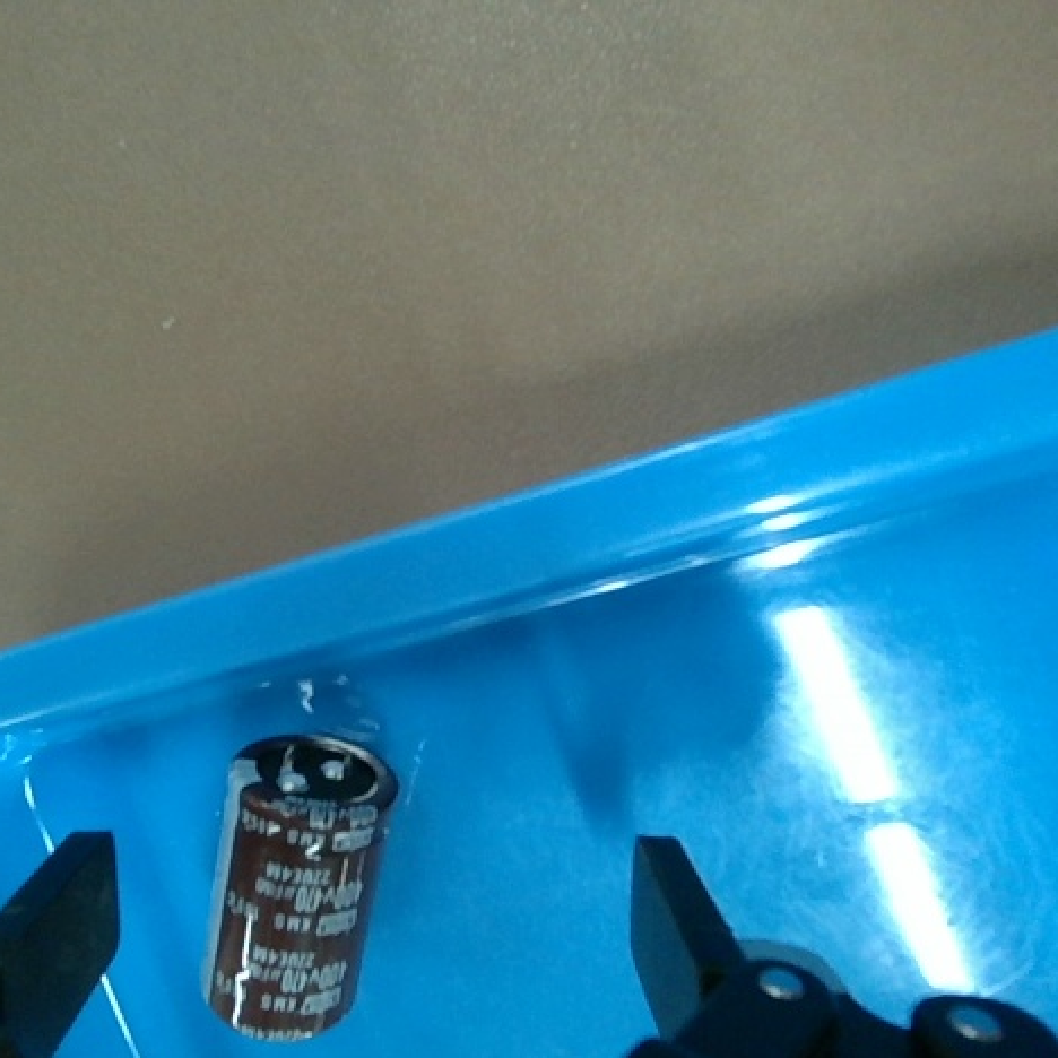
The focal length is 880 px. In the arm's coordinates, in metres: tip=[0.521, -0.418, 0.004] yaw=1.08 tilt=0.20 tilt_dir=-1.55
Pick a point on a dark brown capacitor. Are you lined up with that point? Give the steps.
Dark brown capacitor: pixel (310, 796)
Where the gripper would land: (374, 883)
Gap right in the image ≈ -0.006 m
Gap up in the image ≈ 0.025 m
Image right, in the arm's axes = (cos(yaw), sin(yaw)) = (cos(1.08), sin(1.08)) = (0.471, 0.882)
Image up, in the arm's axes = (-sin(yaw), cos(yaw)) = (-0.882, 0.471)
Move = gap right × image right + gap up × image up = -0.006 × (0.471, 0.882) + 0.025 × (-0.882, 0.471) = (-0.025, 0.006) m
Goal = tip + move = (0.521, -0.418) + (-0.025, 0.006) = (0.496, -0.412) m
Length of the move = √((-0.025)² + 0.006²) = 0.026 m
Lined up (within 0.02 m)? 0.026 ≥ 0.02, so no
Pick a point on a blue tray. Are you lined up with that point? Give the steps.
Blue tray: pixel (826, 643)
Where the gripper would land: (374, 883)
Gap right in the image ≈ 0.079 m
Gap up in the image ≈ 0.048 m
Image right, in the arm's axes = (cos(yaw), sin(yaw)) = (cos(1.08), sin(1.08)) = (0.471, 0.882)
Image up, in the arm's axes = (-sin(yaw), cos(yaw)) = (-0.882, 0.471)
Move = gap right × image right + gap up × image up = 0.079 × (0.471, 0.882) + 0.048 × (-0.882, 0.471) = (-0.005, 0.092) m
Goal = tip + move = (0.521, -0.418) + (-0.005, 0.092) = (0.516, -0.326) m
Length of the move = √((-0.005)² + 0.092²) = 0.092 m
Lined up (within 0.02 m)? 0.092 ≥ 0.02, so no
